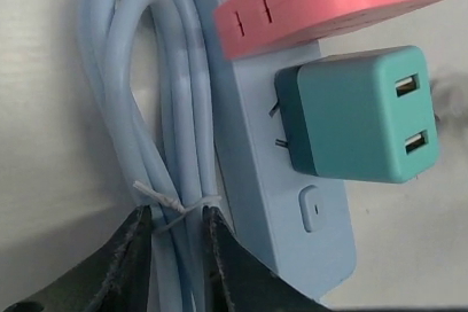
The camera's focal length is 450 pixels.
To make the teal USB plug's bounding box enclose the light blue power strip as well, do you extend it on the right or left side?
Left
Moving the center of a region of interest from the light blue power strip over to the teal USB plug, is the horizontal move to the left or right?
Right
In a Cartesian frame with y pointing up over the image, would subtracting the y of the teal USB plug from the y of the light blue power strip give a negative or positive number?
Negative
